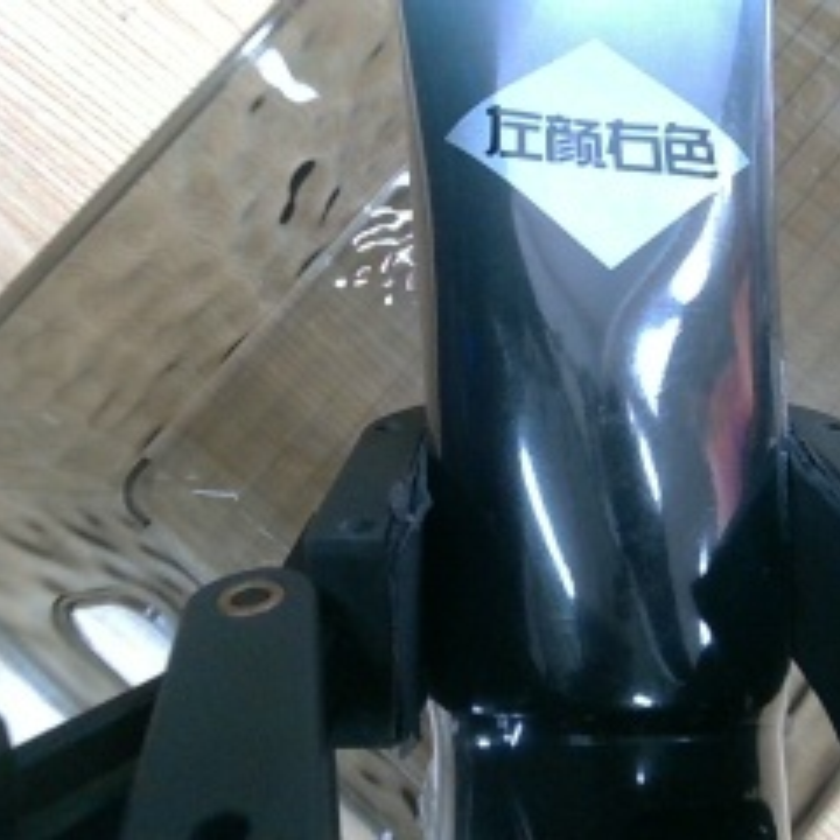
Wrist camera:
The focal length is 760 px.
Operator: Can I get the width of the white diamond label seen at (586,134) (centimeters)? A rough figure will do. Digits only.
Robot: 2
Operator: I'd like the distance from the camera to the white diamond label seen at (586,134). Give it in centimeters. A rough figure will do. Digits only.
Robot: 8
